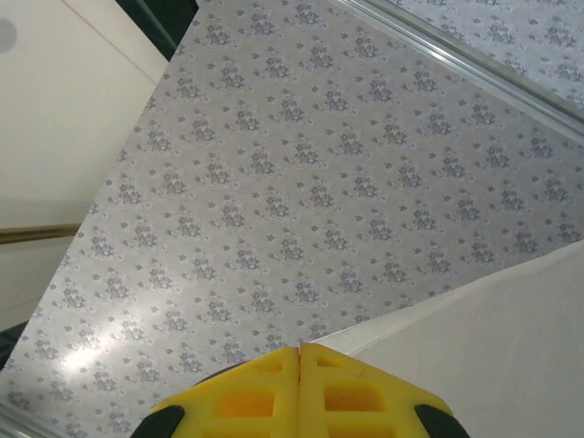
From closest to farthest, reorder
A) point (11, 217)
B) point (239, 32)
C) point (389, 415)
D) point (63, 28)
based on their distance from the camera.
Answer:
point (389, 415) → point (239, 32) → point (63, 28) → point (11, 217)

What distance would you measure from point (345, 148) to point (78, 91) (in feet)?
6.54

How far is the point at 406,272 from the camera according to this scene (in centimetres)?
71.5

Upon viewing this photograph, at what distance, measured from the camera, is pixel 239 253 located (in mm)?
718

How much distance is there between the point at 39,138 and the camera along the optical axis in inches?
78.84

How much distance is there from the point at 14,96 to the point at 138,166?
1505 millimetres

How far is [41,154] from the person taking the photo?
2073 mm

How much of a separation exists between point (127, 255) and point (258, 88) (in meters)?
0.41

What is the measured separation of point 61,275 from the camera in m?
0.72

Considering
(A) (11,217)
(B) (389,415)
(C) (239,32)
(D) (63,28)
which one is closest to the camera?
(B) (389,415)

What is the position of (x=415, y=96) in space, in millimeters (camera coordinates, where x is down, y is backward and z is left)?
(-235, -711, -235)

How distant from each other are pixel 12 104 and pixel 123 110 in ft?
2.86

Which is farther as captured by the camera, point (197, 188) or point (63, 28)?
point (63, 28)

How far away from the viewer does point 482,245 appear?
714 mm

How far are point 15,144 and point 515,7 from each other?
217.8 cm

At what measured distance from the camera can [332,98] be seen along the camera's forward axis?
712 mm

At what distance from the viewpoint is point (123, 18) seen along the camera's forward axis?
218.1 cm

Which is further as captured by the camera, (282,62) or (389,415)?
(282,62)

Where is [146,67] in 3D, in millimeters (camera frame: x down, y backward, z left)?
(-1061, -2614, 1013)

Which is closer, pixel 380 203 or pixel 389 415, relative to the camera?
pixel 389 415

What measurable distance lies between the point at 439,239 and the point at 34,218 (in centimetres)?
240.9

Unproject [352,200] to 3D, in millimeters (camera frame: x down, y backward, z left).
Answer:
(-36, -715, -116)

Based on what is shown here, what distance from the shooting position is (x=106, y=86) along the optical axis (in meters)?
2.30
